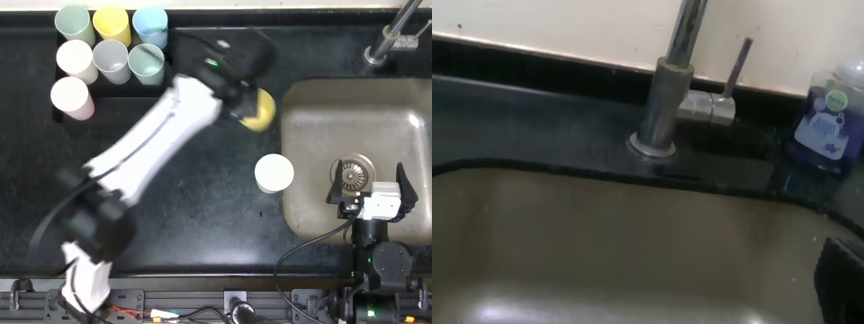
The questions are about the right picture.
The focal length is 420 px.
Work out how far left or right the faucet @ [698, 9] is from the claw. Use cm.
6.9 cm to the right
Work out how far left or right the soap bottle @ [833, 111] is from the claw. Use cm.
22.3 cm to the right
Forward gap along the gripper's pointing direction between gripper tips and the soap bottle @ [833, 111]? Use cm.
30.9 cm
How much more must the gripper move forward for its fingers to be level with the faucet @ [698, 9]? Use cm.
28.7 cm
